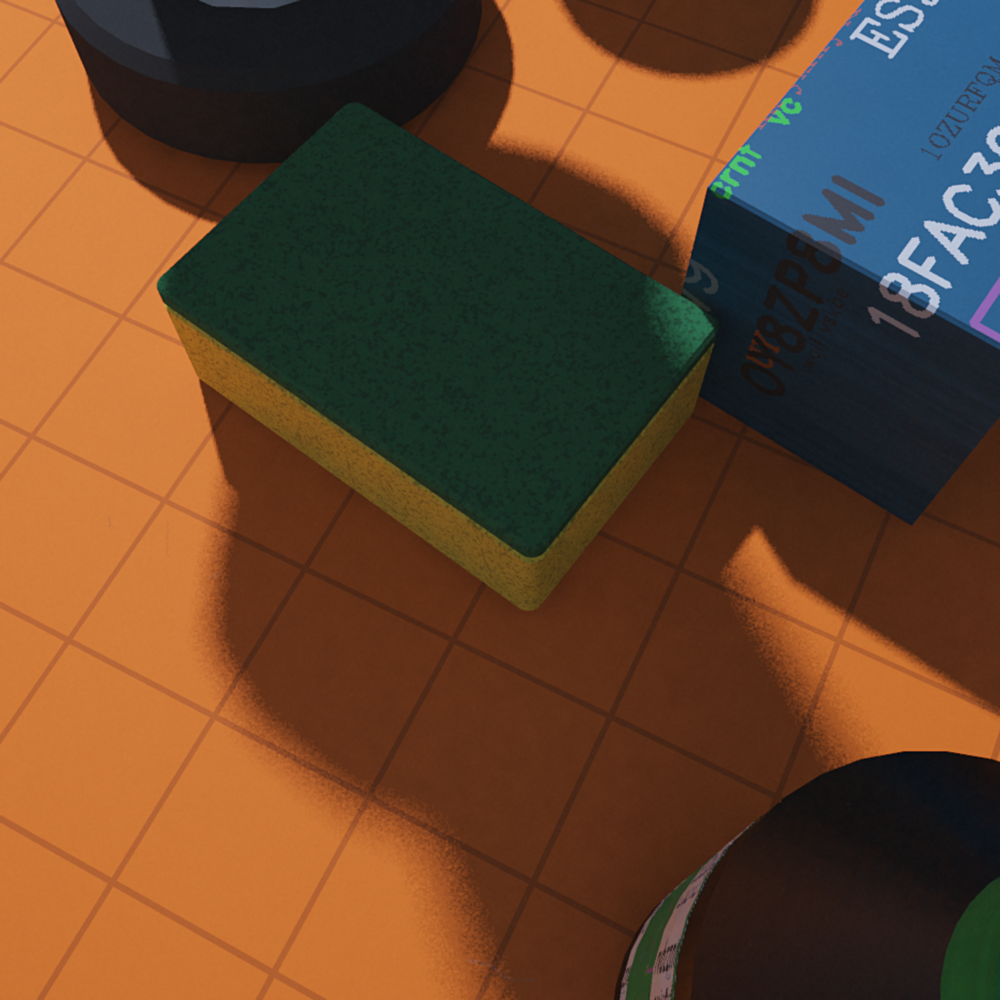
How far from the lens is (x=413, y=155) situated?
0.913 feet

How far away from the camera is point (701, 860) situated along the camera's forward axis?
24.7cm

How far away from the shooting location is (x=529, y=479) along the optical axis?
0.792 ft

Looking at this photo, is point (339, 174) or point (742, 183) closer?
point (742, 183)

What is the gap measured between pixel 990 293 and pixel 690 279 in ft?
0.214

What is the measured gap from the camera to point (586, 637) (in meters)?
0.269

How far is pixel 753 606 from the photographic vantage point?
0.272 m

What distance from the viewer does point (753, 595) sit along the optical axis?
0.896 feet

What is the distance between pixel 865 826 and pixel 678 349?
141 mm

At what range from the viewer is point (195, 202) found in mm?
323

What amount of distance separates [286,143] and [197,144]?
26 millimetres

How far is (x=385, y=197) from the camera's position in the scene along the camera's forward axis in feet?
0.895

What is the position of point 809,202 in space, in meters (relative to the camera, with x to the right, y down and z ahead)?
(0.062, -0.060, 0.230)

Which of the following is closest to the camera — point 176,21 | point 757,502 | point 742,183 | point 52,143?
point 742,183

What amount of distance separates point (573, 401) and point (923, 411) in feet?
0.244

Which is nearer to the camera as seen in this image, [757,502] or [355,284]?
[355,284]

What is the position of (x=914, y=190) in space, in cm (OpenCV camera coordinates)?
(8.3, -6.2, 23.1)

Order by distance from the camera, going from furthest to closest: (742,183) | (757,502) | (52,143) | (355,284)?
(52,143), (757,502), (355,284), (742,183)

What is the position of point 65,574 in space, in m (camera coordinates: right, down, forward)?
(-0.104, 0.018, 0.276)

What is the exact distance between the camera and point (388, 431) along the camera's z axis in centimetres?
24.6

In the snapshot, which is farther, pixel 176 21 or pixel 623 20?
pixel 623 20

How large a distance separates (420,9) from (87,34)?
0.089 meters

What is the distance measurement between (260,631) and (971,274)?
0.564 ft
